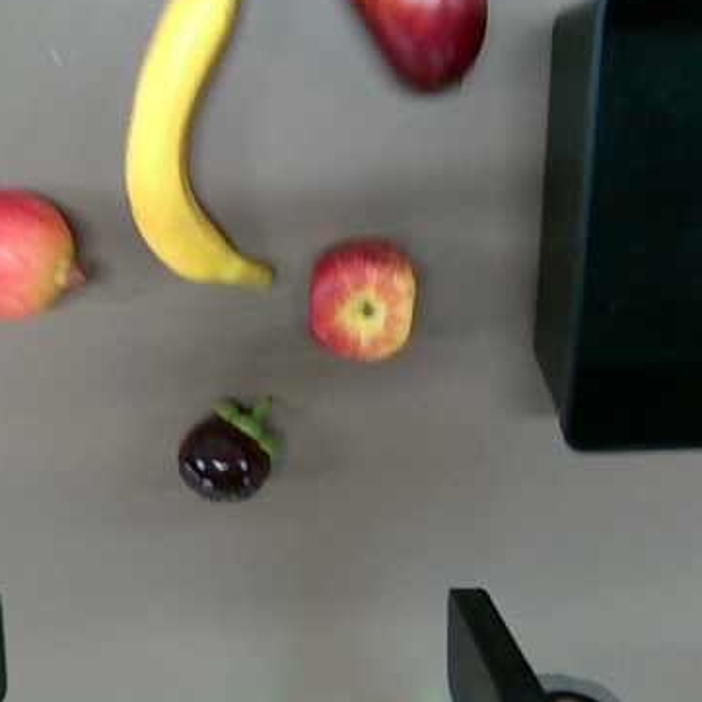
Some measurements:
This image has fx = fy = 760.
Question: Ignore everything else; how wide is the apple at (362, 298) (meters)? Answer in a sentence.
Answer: The apple at (362, 298) measures 0.059 m across.

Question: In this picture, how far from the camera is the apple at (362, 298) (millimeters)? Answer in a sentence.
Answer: The camera is separated from the apple at (362, 298) by 424 mm.

